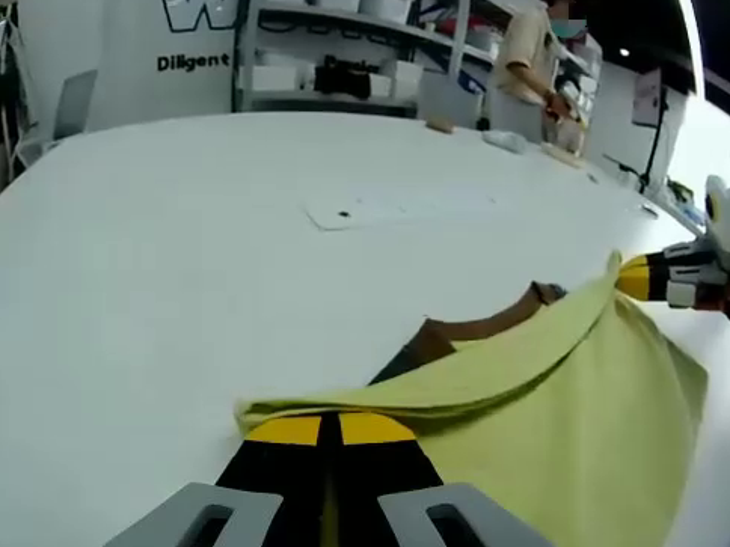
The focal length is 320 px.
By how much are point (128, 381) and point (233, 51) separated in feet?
7.998

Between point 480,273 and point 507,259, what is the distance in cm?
5.0

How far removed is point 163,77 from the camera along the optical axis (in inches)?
62.18

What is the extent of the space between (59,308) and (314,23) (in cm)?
246.5

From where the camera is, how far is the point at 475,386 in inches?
5.53

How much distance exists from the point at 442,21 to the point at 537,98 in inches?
56.16

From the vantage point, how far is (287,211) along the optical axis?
0.283m

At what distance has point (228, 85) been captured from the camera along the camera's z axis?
1.873 meters

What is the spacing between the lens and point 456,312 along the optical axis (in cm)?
20.7

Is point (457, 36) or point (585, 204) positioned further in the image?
point (457, 36)

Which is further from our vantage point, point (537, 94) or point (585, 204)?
point (537, 94)

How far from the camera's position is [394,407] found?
119mm

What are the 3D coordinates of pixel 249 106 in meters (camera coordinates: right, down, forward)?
(-0.625, -0.941, 1.532)

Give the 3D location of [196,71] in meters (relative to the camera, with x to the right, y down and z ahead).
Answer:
(-1.141, -1.432, 1.690)

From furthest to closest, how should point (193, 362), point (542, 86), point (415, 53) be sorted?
point (415, 53) → point (542, 86) → point (193, 362)

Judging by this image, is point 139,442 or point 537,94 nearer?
point 139,442

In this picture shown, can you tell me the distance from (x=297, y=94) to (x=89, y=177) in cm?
159.4

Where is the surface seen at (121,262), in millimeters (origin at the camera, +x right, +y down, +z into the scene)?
(-179, -7, 186)

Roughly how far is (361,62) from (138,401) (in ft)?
9.264

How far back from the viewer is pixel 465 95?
2.012 metres

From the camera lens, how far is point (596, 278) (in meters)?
0.289

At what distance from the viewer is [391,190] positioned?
367 millimetres

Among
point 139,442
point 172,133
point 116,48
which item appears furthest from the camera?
point 116,48
